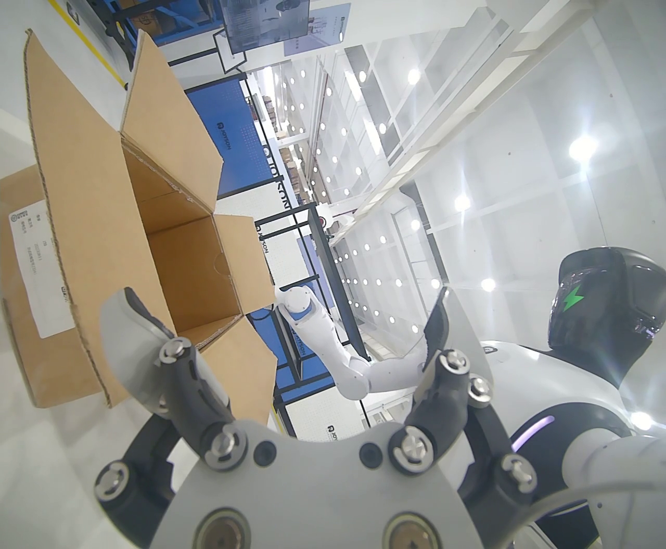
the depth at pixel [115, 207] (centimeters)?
17.9 centimeters
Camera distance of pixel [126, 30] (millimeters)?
2171 millimeters
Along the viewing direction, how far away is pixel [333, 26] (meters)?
2.769 meters
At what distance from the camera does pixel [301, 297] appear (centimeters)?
71.6 centimeters
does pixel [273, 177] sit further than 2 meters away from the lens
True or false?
true
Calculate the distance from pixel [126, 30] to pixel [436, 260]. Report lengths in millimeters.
6176 millimeters
